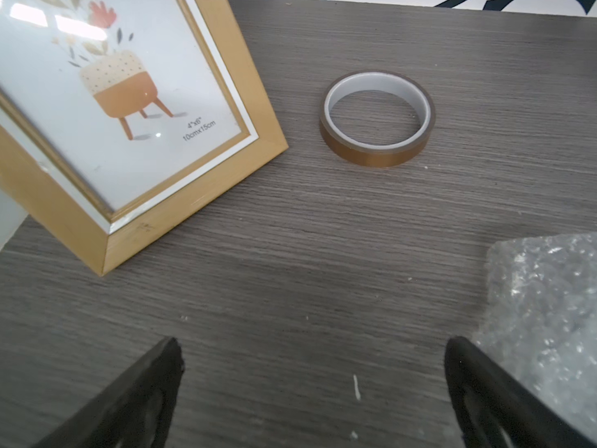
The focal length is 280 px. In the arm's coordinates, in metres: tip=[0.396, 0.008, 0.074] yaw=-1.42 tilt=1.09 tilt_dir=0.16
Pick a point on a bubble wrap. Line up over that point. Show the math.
Bubble wrap: pixel (586, 328)
Spot straight below the gripper: (310, 371)
Gap right in the picture ~ 0.116 m
Gap up in the picture ~ 0.011 m
Picture right, in the arm's axes = (cos(yaw), sin(yaw)) = (cos(-1.42), sin(-1.42)) = (0.150, -0.989)
Picture up, in the arm's axes = (-sin(yaw), cos(yaw)) = (0.989, 0.150)
Move = gap right * picture right + gap up * picture up = 0.116 * (0.150, -0.989) + 0.011 * (0.989, 0.150) = (0.028, -0.113) m
Target = tip + move = (0.396, 0.008) + (0.028, -0.113) = (0.424, -0.105) m
Length of the move = sqrt(0.028**2 + (-0.113)**2) = 0.116 m
Lined up before moving (within 0.02 m)? 0.116 >= 0.02, so no
